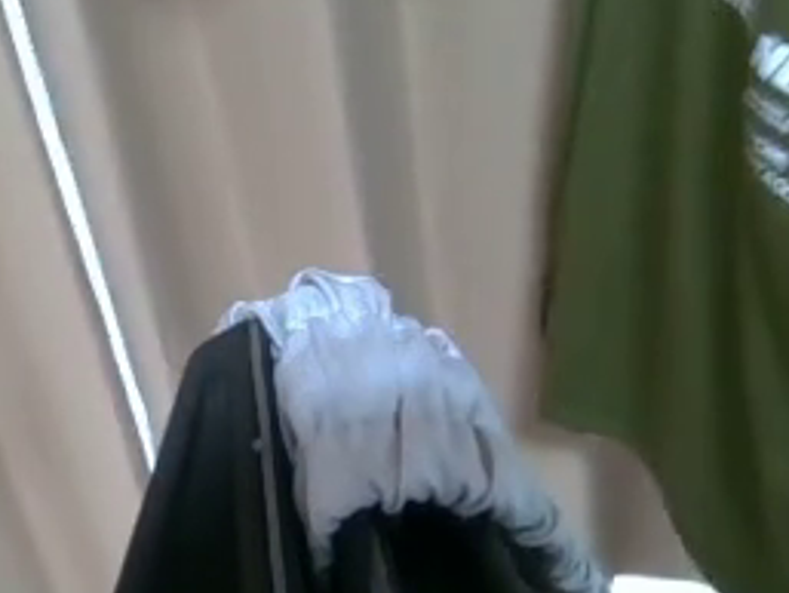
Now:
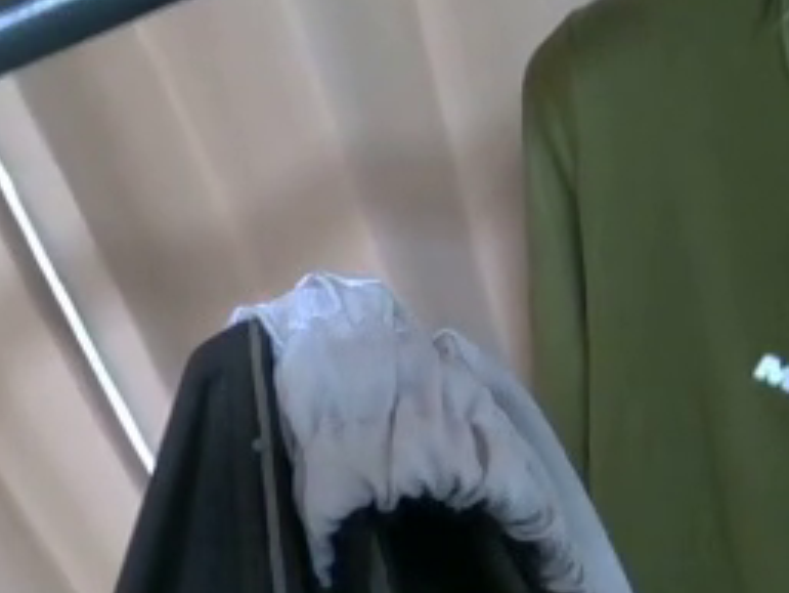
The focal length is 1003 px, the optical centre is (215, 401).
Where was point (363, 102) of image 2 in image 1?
out of view
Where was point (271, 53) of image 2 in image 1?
out of view
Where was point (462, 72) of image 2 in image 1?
out of view
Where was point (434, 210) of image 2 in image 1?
out of view
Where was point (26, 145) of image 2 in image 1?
out of view
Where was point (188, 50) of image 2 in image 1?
out of view
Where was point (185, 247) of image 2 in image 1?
out of view
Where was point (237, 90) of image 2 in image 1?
out of view
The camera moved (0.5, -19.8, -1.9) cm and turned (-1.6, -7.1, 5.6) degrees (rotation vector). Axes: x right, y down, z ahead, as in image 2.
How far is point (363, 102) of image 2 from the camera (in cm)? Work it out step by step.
Match in image 1: out of view, so can't triangulate
Estimated depth ≈ 47.9 cm
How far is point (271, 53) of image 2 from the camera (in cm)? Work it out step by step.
Match in image 1: out of view, so can't triangulate
Estimated depth ≈ 45.4 cm
